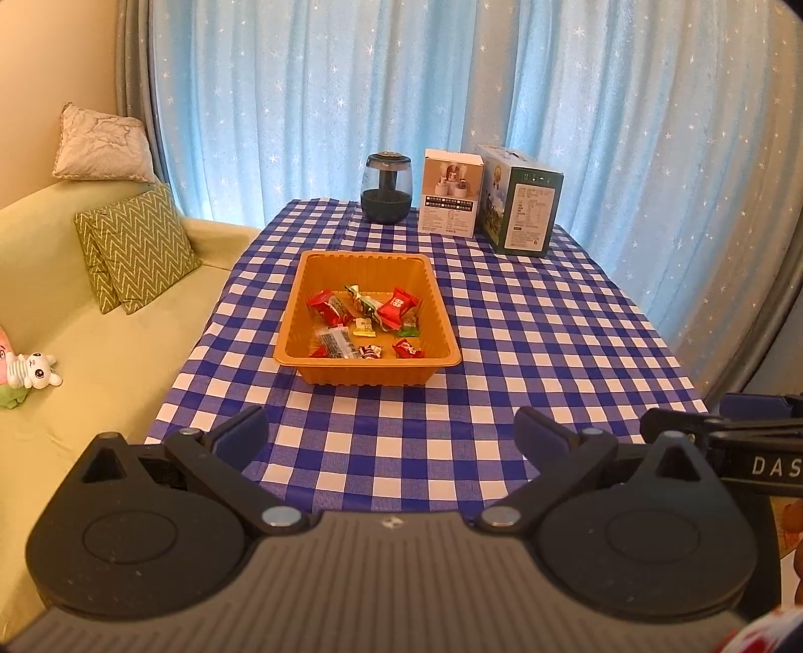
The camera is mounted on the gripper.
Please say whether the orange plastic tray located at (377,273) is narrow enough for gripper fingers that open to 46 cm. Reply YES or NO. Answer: YES
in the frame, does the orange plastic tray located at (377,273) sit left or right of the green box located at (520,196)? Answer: Left
